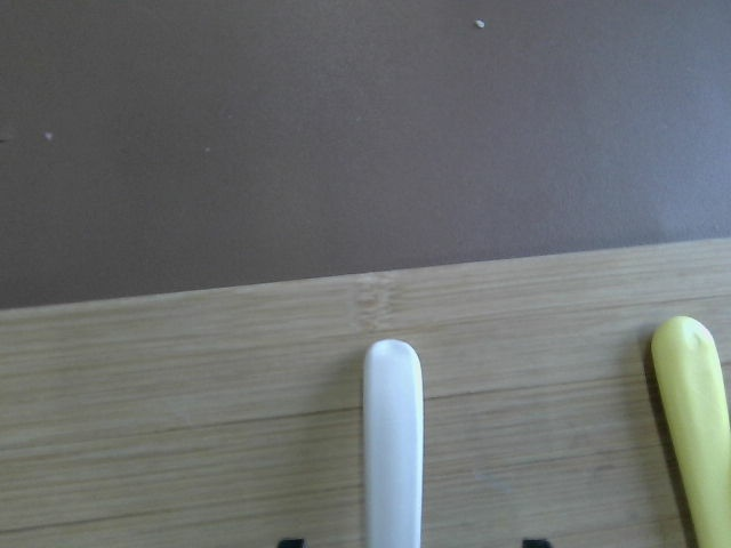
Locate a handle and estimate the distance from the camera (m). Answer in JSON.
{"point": [394, 434], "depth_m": 0.15}

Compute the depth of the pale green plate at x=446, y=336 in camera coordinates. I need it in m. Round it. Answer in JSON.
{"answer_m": null}

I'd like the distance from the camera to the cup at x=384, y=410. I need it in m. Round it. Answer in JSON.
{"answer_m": null}

